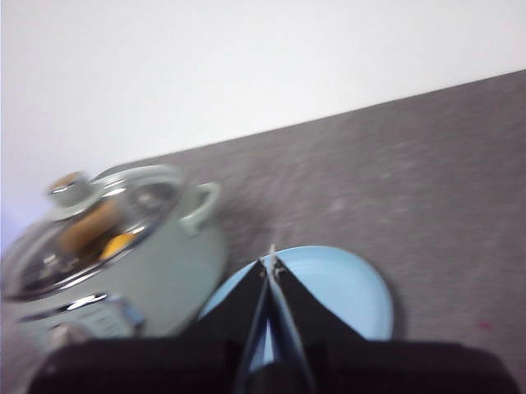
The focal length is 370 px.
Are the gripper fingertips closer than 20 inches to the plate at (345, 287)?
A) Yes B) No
A
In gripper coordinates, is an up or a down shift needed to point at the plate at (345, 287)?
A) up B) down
B
